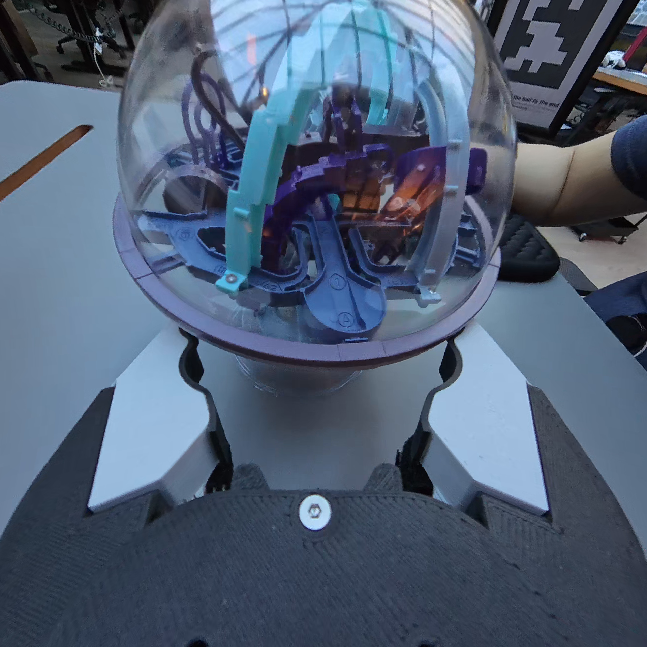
| depth to the spot at pixel [180, 473] | 6.2 cm |
| the spot at pixel [307, 355] depth from viewpoint | 8.4 cm |
| depth reading for the spot at pixel [292, 429] | 16.8 cm |
| the spot at pixel [29, 67] z-depth | 210.2 cm |
| the spot at pixel [405, 125]–the spot at pixel [102, 156] distance | 42.0 cm |
| which farther the spot at pixel [102, 156] vs the spot at pixel [405, 125] | the spot at pixel [102, 156] |
| the spot at pixel [178, 389] range from camera | 8.1 cm |
